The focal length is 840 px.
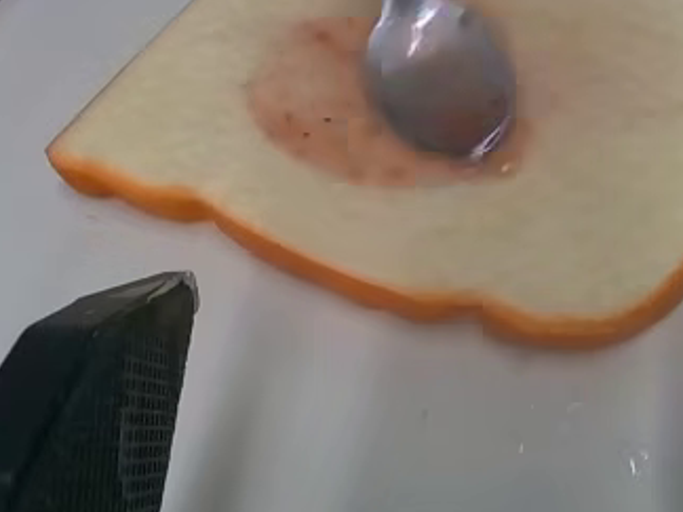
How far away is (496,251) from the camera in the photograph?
15.5 centimetres

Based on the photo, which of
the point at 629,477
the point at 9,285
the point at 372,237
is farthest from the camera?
the point at 9,285

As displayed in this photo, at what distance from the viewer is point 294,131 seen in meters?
0.178

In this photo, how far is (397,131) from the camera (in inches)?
6.74

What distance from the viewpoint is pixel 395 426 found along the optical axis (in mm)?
153

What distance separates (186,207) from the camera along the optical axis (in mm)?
178

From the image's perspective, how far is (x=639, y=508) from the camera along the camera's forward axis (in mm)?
138

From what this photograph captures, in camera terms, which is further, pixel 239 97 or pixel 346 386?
pixel 239 97

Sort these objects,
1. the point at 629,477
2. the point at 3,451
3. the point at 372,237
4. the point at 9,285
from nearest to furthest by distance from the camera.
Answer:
the point at 3,451 < the point at 629,477 < the point at 372,237 < the point at 9,285

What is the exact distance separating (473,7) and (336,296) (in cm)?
7.3

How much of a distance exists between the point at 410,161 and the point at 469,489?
0.065 meters

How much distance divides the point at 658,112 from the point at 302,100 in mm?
75

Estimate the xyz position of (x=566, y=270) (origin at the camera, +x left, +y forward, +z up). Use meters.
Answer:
(-0.041, 0.151, -0.003)

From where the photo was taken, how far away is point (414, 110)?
0.168 metres

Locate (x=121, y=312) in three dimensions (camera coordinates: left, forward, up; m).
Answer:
(0.021, 0.083, -0.006)

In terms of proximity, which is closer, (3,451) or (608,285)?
(3,451)

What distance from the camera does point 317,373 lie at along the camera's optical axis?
6.37 inches

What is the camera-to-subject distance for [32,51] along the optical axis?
22.9 centimetres

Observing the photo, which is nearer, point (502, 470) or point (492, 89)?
point (502, 470)

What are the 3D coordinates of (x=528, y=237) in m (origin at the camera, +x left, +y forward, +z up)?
(-0.035, 0.156, 0.003)

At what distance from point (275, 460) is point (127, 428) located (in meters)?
0.076

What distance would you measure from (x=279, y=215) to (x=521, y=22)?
7.0cm

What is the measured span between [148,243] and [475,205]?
0.073 meters
